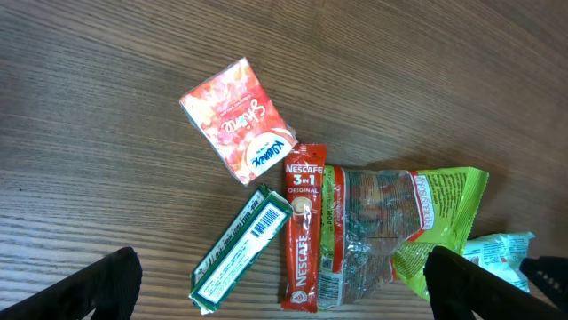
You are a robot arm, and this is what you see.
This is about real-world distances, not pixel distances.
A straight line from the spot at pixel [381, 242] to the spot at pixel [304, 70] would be sixteen centimetres long.
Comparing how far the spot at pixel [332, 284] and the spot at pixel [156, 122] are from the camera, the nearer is the spot at pixel [156, 122].
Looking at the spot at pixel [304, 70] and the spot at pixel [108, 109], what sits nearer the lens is the spot at pixel [108, 109].
